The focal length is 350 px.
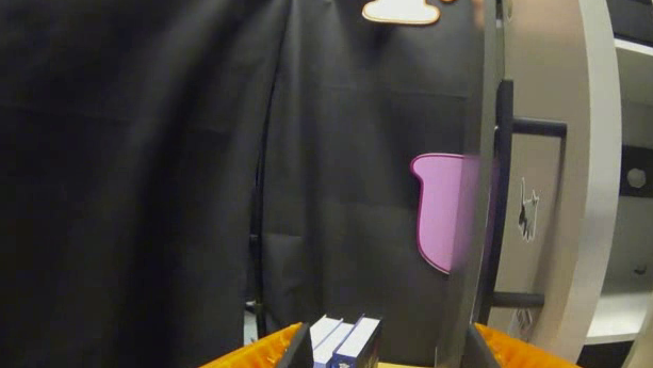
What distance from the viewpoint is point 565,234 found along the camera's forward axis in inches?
4.87

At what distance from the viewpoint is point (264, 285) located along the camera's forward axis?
0.73 m

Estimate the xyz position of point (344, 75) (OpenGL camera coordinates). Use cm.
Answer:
(3.3, 27.2, -71.7)

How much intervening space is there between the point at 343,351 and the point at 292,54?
2.190 feet

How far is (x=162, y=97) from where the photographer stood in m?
0.49

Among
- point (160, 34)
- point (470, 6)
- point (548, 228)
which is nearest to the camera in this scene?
point (548, 228)

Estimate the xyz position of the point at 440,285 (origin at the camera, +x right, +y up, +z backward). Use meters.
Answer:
(0.239, -0.251, -0.675)

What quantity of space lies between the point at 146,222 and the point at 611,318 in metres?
0.75

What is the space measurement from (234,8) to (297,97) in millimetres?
262

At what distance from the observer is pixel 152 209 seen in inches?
20.40

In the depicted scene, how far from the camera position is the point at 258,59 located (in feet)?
2.19

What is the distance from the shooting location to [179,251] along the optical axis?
58.3 centimetres

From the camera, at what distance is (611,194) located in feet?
0.33

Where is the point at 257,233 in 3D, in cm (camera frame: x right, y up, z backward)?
(-15.4, -12.0, -73.0)

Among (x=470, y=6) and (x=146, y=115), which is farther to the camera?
(x=470, y=6)

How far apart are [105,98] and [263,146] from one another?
37.4 centimetres

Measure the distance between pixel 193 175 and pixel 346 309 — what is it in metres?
0.47

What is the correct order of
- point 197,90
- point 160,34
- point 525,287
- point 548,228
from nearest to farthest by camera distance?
point 548,228, point 525,287, point 160,34, point 197,90

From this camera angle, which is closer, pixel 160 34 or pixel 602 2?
pixel 602 2

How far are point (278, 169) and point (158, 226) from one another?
290 mm

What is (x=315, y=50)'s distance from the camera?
72.8 centimetres

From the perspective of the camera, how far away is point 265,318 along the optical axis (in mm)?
742

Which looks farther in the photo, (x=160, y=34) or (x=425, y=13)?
(x=425, y=13)
